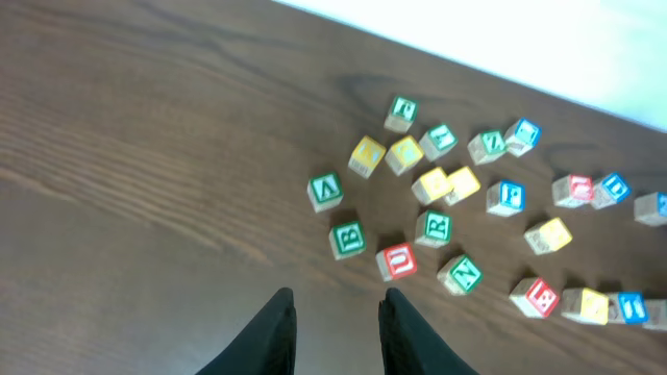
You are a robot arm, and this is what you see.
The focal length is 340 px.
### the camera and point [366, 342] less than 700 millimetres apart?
yes

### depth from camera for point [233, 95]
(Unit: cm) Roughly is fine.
Estimated at 42 centimetres.

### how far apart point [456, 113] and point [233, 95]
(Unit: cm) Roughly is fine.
roughly 29 centimetres

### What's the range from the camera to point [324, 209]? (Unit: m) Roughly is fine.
Estimated at 0.39 metres.

